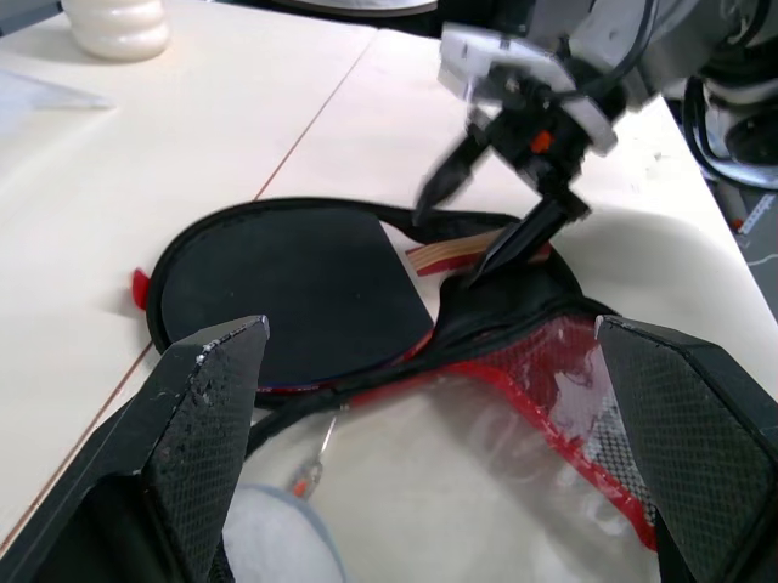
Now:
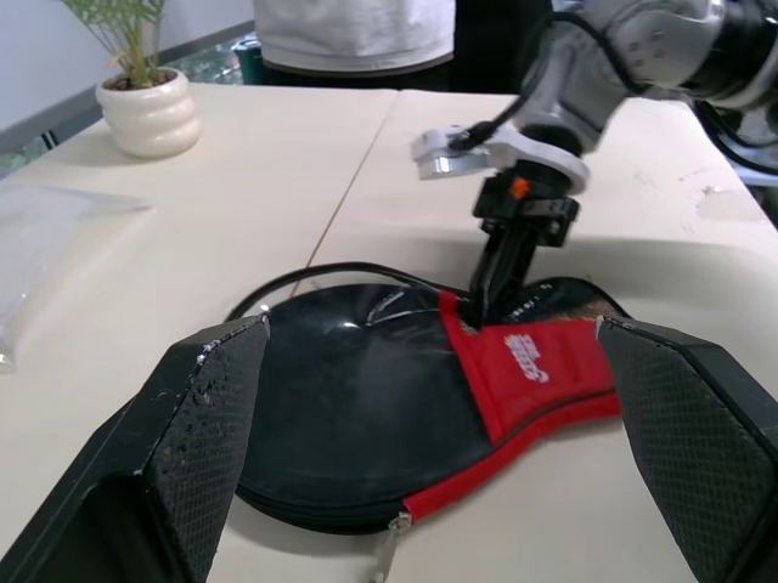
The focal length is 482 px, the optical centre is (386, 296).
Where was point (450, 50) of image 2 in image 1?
[434, 1]
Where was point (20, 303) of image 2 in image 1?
out of view
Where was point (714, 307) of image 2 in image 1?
[646, 260]
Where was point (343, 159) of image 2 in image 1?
[315, 87]
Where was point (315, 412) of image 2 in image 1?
[265, 310]
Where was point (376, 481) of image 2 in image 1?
[317, 373]
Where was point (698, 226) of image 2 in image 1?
[645, 190]
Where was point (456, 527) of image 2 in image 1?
[388, 418]
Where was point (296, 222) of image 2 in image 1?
[261, 141]
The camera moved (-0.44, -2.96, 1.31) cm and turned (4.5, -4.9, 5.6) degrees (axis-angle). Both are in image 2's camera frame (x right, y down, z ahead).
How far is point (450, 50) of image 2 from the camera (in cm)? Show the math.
In image 1: (434, 1)
Lens distortion: small
With the camera's turn undone = (434, 1) rotated by (-4.5, 4.9, -5.6) degrees = (447, 43)
Disparity in y = 43 − 50 = -7 px, too small to triangulate
Depth ≈ 91.4 cm
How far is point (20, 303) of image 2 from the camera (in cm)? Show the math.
In image 1: out of view, so can't triangulate
Depth ≈ 34.1 cm
